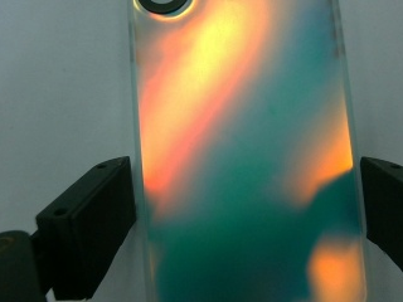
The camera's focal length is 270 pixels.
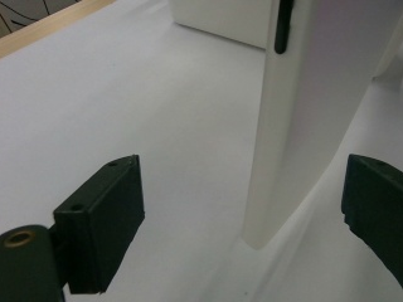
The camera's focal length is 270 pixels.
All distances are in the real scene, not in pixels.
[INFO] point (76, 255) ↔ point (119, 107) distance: 214 millimetres
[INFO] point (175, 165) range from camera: 219 millimetres
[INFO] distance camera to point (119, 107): 267 millimetres
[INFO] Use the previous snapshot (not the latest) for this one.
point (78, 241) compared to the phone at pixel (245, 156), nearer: point (78, 241)
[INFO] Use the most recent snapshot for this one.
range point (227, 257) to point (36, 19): 2033 millimetres
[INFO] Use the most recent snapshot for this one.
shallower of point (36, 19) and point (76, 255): point (76, 255)
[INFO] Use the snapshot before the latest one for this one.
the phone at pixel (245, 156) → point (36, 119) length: 83 millimetres
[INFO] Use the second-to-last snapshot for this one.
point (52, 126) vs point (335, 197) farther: point (52, 126)
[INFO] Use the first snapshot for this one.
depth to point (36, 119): 110 millimetres
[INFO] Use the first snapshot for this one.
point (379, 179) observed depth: 77 millimetres
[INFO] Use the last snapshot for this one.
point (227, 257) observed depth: 170 millimetres
